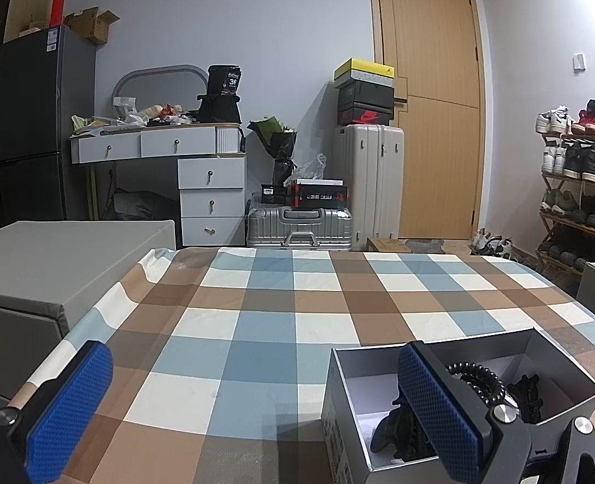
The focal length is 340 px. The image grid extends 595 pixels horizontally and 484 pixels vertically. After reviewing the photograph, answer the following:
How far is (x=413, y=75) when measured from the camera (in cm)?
202.3

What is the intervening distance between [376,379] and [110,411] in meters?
0.20

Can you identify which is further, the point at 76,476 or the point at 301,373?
the point at 301,373

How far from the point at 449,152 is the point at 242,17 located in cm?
169.3

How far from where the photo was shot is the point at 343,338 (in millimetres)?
329

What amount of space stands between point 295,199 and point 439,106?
144.1cm

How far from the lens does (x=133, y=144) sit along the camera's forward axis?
59.03 inches

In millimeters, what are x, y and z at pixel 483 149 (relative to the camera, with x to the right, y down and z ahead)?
(1437, -694, 2201)

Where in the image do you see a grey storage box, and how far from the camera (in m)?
[36,280], 0.298 m

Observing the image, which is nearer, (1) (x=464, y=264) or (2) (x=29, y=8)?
(1) (x=464, y=264)

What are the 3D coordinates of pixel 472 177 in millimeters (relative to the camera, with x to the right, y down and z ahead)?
(1342, -490, 2269)

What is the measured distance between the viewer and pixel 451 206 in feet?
7.60

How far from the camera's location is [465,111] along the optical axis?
212.3 centimetres

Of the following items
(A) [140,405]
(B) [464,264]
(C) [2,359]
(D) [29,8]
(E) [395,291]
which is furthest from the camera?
(D) [29,8]

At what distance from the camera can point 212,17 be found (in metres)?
1.76

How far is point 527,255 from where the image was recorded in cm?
177.7

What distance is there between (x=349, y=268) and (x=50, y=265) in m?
0.44

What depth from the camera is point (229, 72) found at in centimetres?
151.5
